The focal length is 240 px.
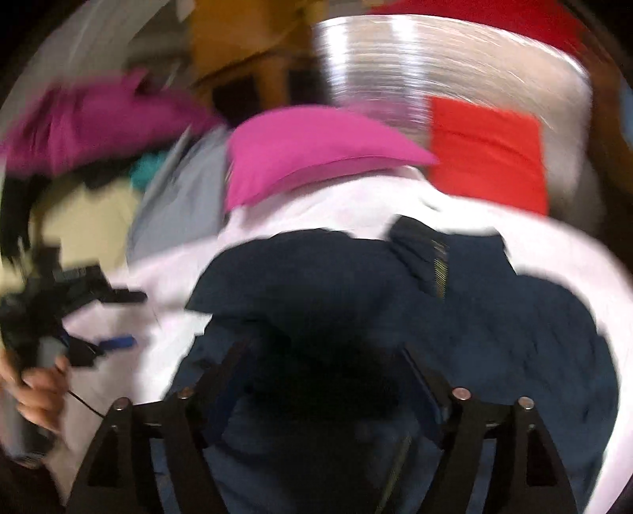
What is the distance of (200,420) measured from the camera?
0.060 metres

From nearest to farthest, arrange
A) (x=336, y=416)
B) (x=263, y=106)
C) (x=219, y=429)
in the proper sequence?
(x=219, y=429) → (x=336, y=416) → (x=263, y=106)

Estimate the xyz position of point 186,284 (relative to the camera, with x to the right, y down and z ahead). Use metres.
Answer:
(-0.235, 0.009, 0.382)

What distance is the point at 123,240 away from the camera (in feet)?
1.433

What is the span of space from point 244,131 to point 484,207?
1.821 ft

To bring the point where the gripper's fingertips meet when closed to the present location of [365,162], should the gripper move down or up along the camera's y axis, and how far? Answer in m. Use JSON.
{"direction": "up", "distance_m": 0.251}

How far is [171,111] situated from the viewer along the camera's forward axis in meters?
0.474

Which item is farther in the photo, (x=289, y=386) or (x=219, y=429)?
(x=289, y=386)

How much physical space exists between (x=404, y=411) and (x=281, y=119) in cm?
52.9

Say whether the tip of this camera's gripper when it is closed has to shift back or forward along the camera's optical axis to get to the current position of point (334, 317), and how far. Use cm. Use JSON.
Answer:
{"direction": "forward", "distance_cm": 7.1}

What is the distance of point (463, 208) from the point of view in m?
0.449

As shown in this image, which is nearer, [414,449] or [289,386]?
[414,449]

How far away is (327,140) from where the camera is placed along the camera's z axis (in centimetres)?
39.6

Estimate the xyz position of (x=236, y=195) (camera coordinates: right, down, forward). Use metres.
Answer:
(-0.151, -0.149, 0.401)

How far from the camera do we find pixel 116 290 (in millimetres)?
234

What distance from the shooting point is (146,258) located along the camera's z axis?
17.69 inches

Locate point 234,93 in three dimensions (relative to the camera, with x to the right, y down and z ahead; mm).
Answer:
(-302, -636, 624)

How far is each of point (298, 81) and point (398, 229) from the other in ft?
2.394

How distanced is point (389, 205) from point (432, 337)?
11.88 inches

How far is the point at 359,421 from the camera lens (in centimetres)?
16.5

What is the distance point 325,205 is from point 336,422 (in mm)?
394

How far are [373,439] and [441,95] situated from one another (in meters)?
0.892

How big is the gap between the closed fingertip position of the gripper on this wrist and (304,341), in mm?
68

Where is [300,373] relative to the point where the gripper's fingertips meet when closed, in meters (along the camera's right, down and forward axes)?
(-0.019, 0.042, 0.064)

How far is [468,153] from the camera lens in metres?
0.524

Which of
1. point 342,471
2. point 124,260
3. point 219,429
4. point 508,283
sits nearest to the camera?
point 219,429
